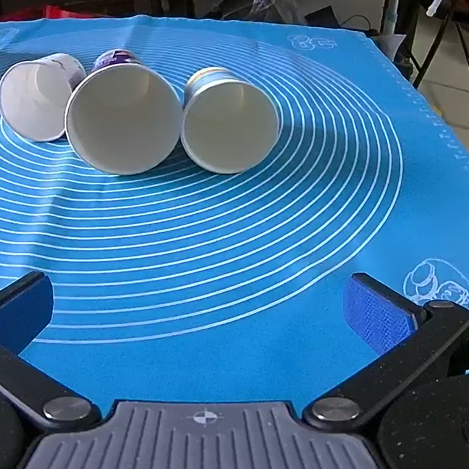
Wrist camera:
Looking at a see-through print of this image from the printed side, is the small white cup located at x=36, y=101 to the right or left of the blue-banded cup located at x=229, y=122?
A. left
B. right
-> A
If things can only be pushed rightward in the camera's view, which of the small white cup located at x=36, y=101 or the blue-banded cup located at x=229, y=122 should be pushed to widen the gap between them?
A. the small white cup
B. the blue-banded cup
-> B
To bring the larger purple cup located at x=122, y=119 to the middle of the view, should the image content be dragged right or left?
A. right
B. left
-> A
